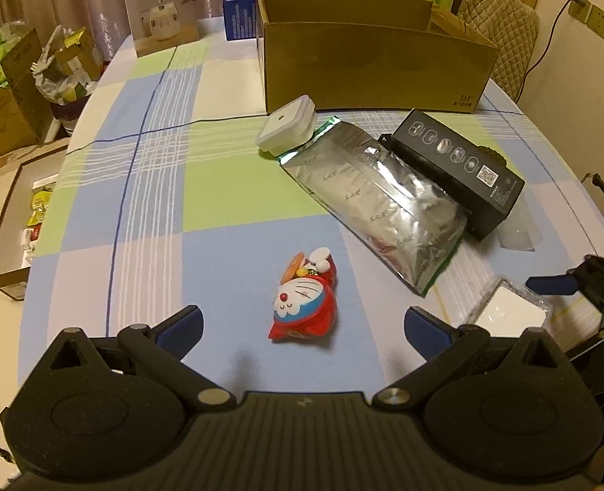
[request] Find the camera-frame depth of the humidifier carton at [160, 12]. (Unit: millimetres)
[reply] 404
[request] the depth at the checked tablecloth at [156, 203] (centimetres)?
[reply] 28.9
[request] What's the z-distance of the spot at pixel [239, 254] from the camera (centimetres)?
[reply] 26.5
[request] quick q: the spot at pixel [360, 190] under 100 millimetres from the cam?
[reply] no
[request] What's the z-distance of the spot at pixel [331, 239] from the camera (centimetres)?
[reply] 27.8
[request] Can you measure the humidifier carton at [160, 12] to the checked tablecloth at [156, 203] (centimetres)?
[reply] 41.9
